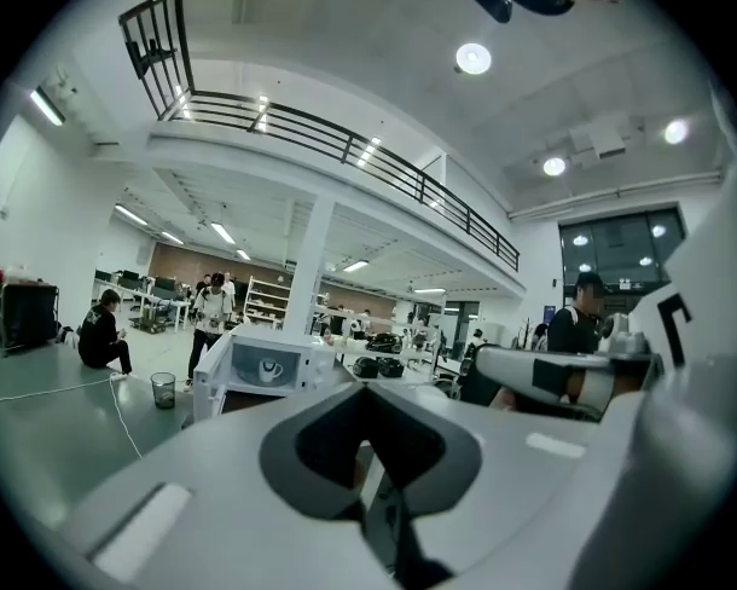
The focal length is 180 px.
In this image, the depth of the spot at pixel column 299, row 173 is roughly 161.3 centimeters.
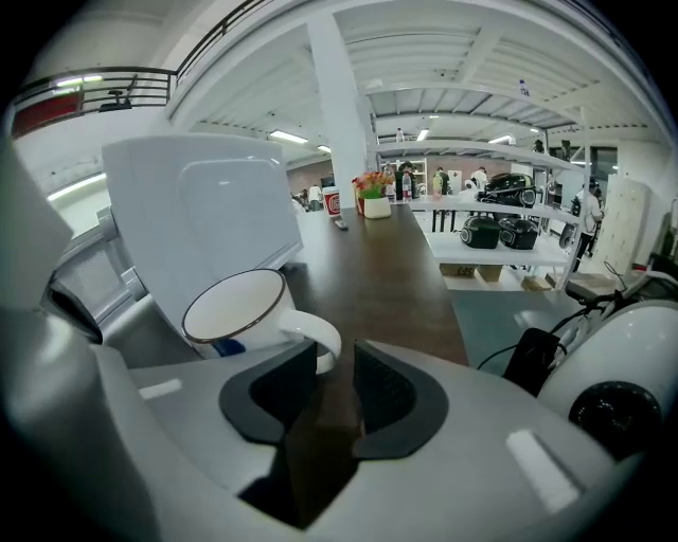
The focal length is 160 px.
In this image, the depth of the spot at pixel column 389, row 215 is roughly 60.2 centimeters.
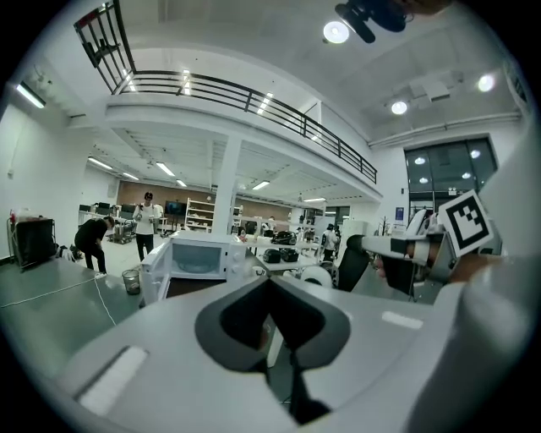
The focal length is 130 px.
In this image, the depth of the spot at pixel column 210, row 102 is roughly 136.4 centimeters.
